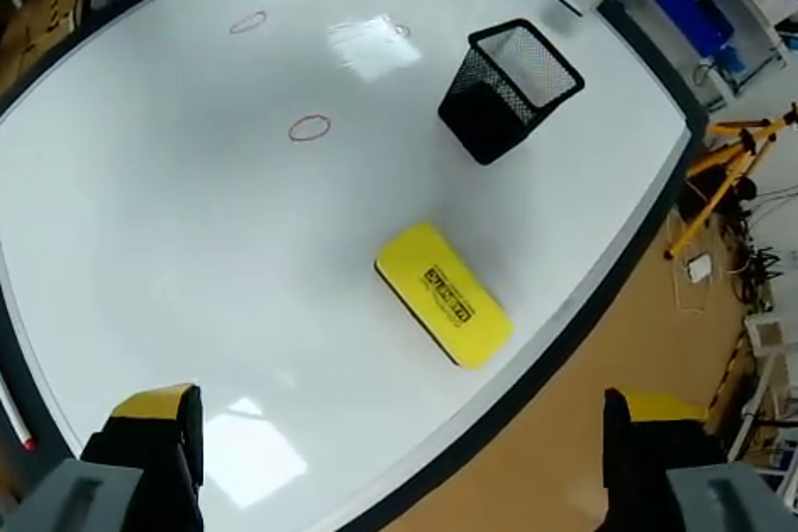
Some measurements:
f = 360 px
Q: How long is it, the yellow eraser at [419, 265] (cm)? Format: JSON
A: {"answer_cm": 11}
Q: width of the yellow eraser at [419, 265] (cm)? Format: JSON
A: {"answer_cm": 5}
